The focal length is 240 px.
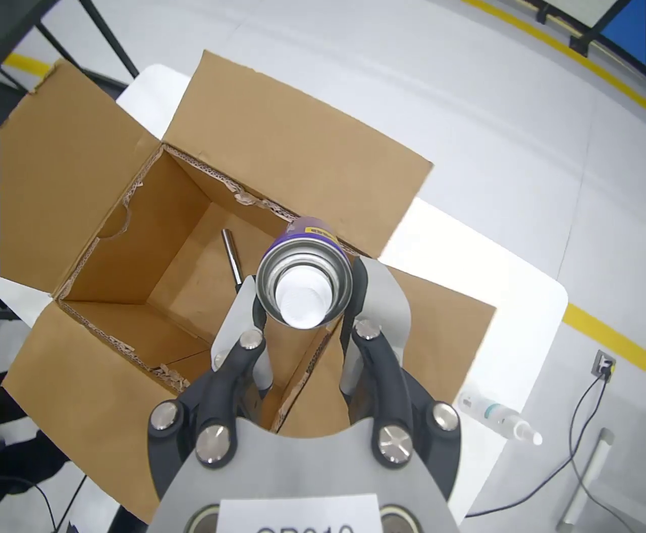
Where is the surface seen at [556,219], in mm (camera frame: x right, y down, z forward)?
(1143, -211, 1083)

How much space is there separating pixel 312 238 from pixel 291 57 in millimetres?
1589

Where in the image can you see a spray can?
(308, 235)

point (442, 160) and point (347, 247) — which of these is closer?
point (347, 247)

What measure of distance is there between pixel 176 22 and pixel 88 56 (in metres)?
0.544

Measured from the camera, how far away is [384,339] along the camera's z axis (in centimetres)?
8.3

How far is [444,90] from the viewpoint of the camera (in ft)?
4.005

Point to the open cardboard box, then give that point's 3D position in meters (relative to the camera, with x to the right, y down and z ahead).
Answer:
(126, 244), at (-0.260, -0.027, 0.329)

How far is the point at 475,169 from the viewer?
44.37 inches

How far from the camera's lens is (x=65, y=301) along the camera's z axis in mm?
279

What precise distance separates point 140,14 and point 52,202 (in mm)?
1973

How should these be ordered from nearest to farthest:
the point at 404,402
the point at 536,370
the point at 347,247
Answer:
the point at 404,402 → the point at 347,247 → the point at 536,370

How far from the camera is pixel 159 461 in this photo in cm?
6.1

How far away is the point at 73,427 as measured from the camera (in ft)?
0.763

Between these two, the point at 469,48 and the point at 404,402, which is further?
the point at 469,48

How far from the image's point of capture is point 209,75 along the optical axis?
0.288 metres

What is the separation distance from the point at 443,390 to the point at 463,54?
1.833m

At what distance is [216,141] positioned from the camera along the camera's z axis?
0.956ft

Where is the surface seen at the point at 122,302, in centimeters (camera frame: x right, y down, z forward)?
(-29.8, 5.9, 37.0)
